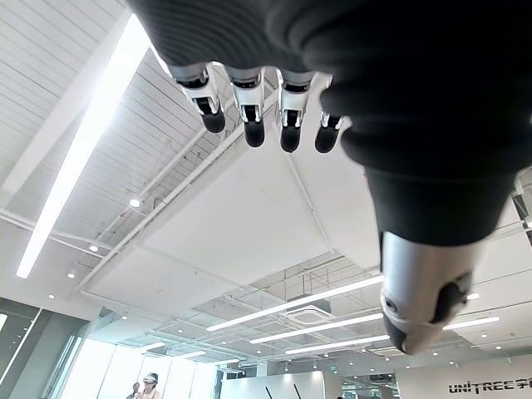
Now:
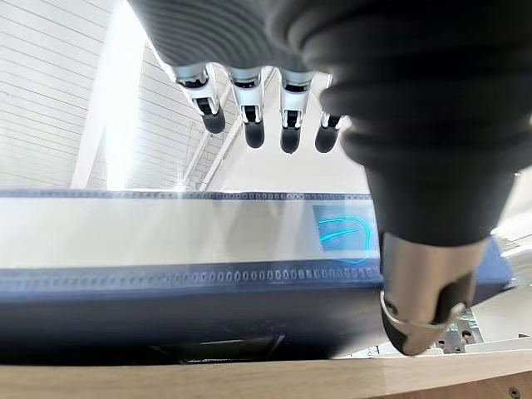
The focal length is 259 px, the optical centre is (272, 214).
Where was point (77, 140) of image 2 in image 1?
[39, 124]
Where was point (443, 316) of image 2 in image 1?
on the gripper
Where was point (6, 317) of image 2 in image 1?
out of view
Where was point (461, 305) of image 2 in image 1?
on the gripper
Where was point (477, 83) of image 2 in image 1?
on the gripper
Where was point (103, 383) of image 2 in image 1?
out of view
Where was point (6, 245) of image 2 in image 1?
out of view
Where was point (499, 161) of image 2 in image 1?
on the gripper
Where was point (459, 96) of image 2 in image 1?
on the gripper
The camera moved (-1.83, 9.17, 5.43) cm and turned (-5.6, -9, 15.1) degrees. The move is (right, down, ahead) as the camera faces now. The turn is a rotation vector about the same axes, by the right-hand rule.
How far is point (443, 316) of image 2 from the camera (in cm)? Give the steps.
Same point in image 1: it moves with the camera, so can't triangulate
Depth ≈ 8.0 cm
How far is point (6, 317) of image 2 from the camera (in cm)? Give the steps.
Same point in image 1: out of view, so can't triangulate
Depth ≈ 8.0 cm
